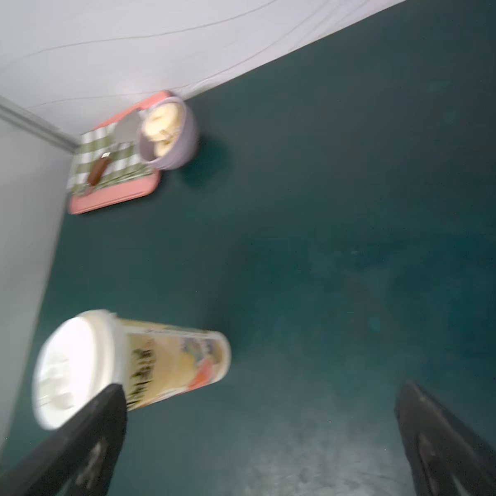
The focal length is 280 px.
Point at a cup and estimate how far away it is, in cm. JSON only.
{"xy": [161, 360], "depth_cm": 25.8}
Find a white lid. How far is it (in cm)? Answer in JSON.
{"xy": [81, 362], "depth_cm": 22.4}
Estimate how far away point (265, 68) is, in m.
0.476
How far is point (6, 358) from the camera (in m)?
0.622
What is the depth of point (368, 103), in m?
0.360
